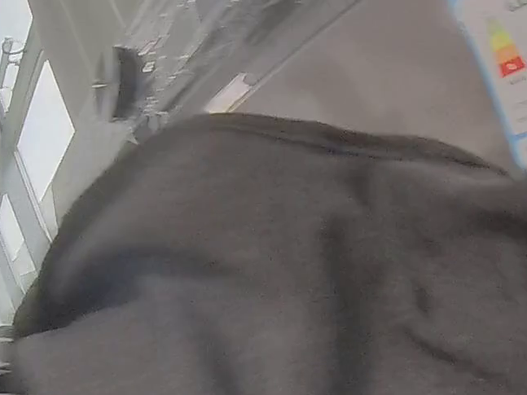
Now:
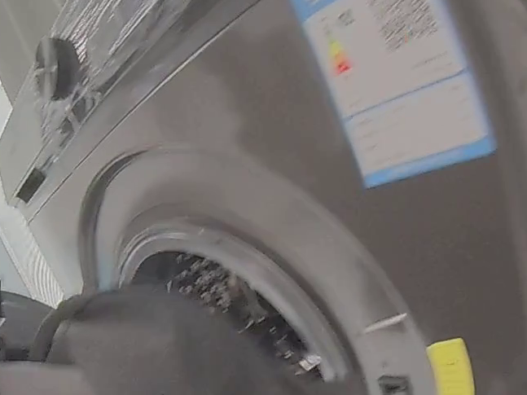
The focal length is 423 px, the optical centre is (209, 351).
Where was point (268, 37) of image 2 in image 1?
[400, 28]
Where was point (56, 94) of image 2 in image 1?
[117, 113]
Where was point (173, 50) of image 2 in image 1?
[264, 52]
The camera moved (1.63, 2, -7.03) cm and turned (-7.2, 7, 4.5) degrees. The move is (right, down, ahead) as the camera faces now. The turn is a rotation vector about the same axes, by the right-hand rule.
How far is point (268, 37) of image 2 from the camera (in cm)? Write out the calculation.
Same point in image 1: (400, 28)
Lens distortion: too large to triangulate
Depth by eye ≈ 19.1 cm
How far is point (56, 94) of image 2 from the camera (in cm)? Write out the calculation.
Same point in image 1: (117, 113)
Lens distortion: too large to triangulate
Depth by eye ≈ 31.7 cm
